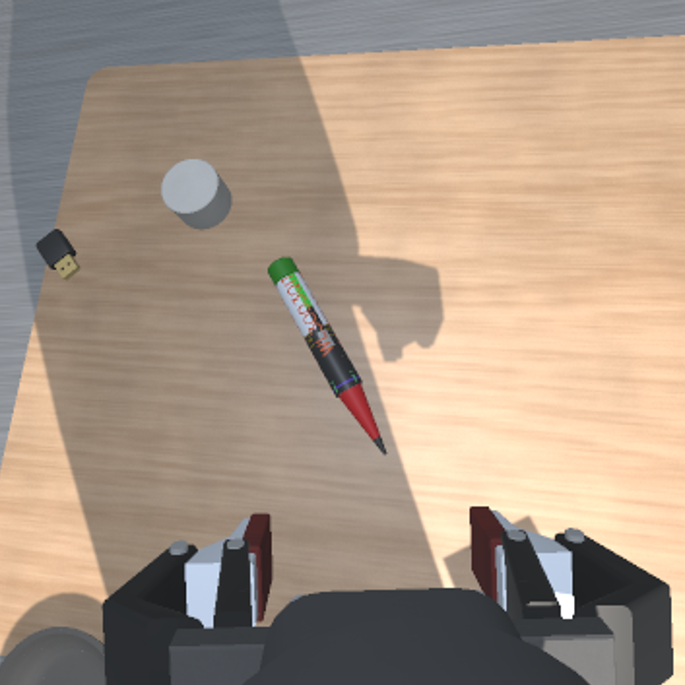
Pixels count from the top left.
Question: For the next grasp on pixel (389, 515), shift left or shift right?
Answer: right

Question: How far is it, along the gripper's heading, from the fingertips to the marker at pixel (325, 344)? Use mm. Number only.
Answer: 112

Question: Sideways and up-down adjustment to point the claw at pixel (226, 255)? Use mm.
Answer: left 79 / up 102

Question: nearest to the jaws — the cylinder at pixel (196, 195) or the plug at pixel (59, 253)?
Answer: cylinder

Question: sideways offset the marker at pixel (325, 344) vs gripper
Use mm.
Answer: left 16

